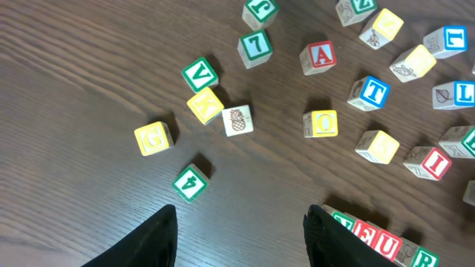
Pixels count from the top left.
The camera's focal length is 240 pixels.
* **range to the pineapple block at pixel 237,121 from gripper tips:** 18 centimeters
